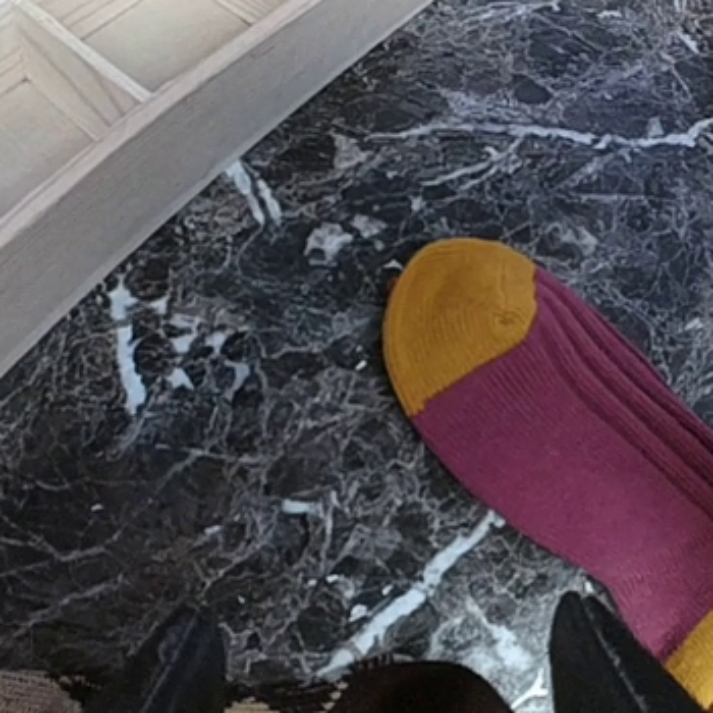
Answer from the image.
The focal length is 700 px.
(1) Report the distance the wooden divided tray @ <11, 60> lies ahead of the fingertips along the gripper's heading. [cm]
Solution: Roughly 15.4 cm
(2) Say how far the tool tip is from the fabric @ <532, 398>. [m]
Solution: Roughly 0.120 m
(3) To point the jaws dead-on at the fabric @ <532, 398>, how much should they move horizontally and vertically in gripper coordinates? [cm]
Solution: Right by 4.5 cm and down by 3.2 cm
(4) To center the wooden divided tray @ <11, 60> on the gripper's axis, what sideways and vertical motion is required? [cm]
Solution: Left by 12.2 cm and up by 6.4 cm
